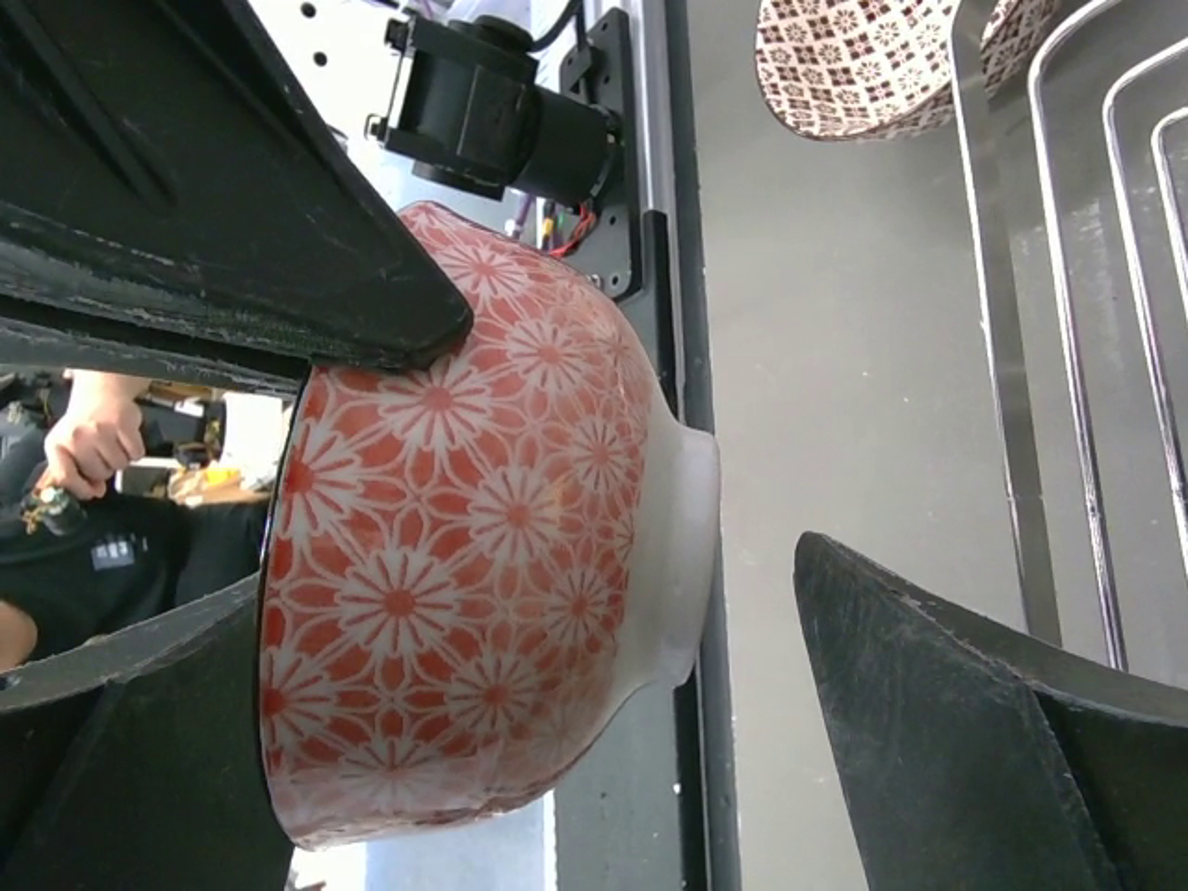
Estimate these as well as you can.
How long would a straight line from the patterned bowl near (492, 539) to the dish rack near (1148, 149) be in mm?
A string stretched from the patterned bowl near (492, 539) to the dish rack near (1148, 149) would measure 261 millimetres.
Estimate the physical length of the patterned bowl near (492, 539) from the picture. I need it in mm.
In the real world, the longest dimension of the patterned bowl near (492, 539) is about 89 millimetres.
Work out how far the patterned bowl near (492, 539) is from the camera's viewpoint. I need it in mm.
As far as I can tell, the patterned bowl near (492, 539) is 91 millimetres from the camera.
